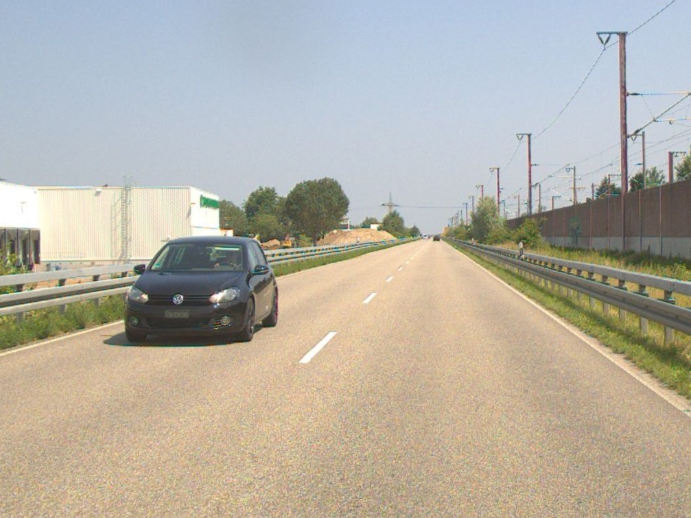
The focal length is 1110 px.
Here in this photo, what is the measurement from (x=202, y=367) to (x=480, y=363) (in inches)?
129

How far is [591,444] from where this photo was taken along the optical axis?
816 centimetres

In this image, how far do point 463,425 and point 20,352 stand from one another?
7910mm

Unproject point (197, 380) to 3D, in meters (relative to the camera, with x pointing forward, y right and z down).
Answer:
(12.01, -1.56, 1.23)

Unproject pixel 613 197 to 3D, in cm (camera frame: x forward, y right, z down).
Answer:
(6217, 1530, -333)

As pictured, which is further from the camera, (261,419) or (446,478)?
(261,419)

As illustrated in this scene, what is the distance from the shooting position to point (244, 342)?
1600 cm

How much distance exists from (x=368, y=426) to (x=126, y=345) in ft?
24.7

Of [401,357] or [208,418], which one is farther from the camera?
[401,357]

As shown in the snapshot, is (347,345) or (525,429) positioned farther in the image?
(347,345)

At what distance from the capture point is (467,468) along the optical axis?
7338mm

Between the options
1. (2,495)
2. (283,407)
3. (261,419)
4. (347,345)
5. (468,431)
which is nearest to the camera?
(2,495)

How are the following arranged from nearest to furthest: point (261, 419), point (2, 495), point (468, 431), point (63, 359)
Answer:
point (2, 495), point (468, 431), point (261, 419), point (63, 359)

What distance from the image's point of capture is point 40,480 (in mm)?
7240

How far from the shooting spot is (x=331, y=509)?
20.7 ft

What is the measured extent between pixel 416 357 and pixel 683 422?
531 centimetres

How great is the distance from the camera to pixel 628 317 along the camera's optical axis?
20.0 m

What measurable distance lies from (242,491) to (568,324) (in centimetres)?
1318

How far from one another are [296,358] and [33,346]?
4.15 meters

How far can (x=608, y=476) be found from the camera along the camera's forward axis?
707 cm

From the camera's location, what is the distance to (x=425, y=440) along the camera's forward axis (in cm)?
842

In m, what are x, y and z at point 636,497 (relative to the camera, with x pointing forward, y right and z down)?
(6.49, 1.73, 1.35)

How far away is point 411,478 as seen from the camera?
708 centimetres
